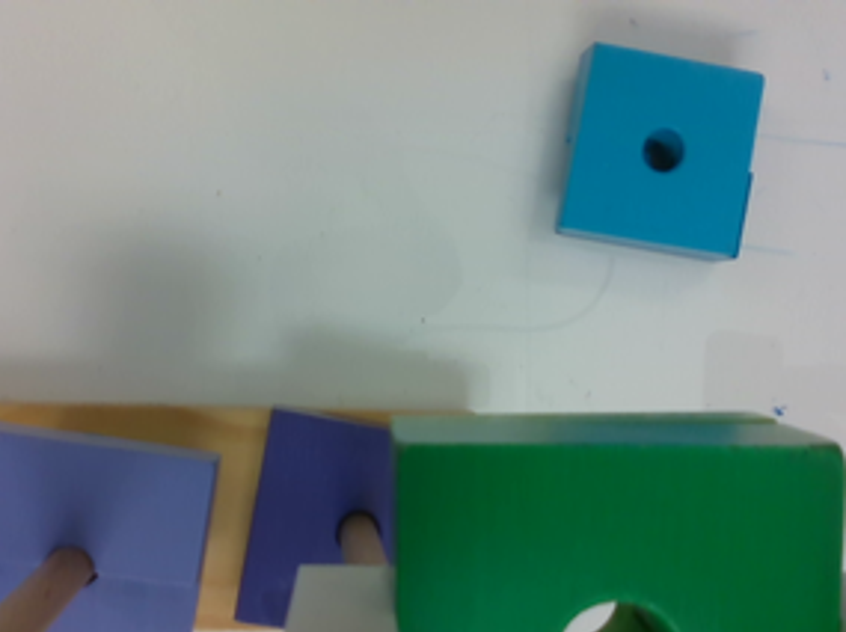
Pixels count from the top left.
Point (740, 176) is 25 mm above the table.
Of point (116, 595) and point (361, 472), point (361, 472) is lower.
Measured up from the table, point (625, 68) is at 26 mm.
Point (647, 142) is 19 mm above the table.
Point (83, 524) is 89 mm above the table.
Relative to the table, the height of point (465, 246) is 0 mm.
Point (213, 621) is 22 mm above the table.
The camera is 369 mm above the table.
